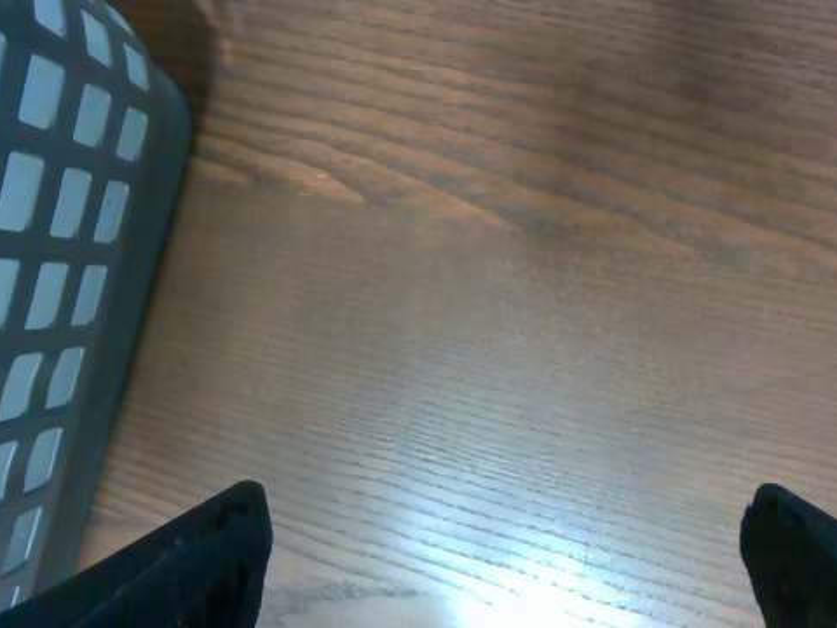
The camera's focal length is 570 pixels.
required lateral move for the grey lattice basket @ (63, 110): left
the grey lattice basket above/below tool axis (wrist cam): up by 5.0 centimeters
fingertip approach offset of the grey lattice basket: 13.9 centimeters
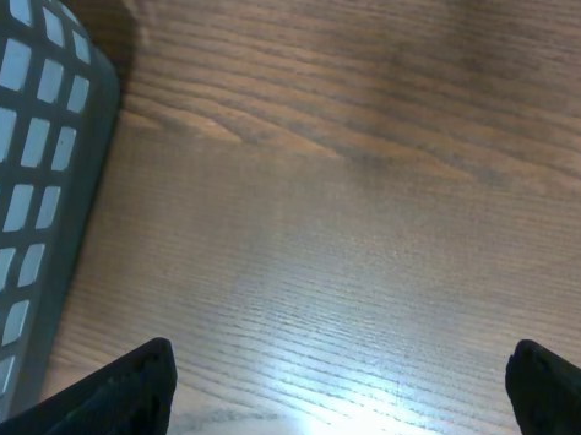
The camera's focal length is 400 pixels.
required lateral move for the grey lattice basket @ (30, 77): left
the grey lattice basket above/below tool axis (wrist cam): up by 5.0 centimeters
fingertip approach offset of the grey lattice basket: 13.9 centimeters
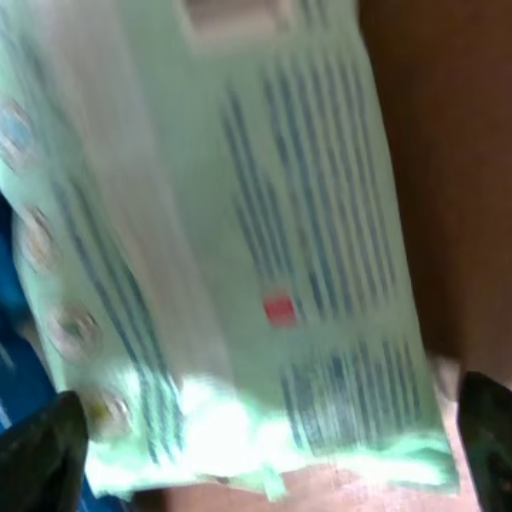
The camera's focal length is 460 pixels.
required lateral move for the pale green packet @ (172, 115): left
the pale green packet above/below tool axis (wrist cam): up by 6.1 centimeters
